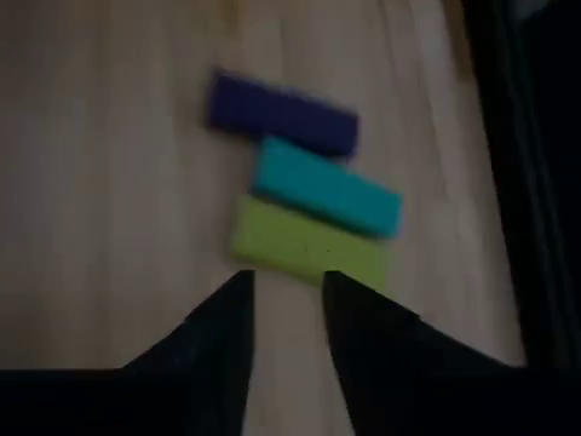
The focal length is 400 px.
gripper pushed 6 inches where it points... still short of the yellow-green block?
=> nope
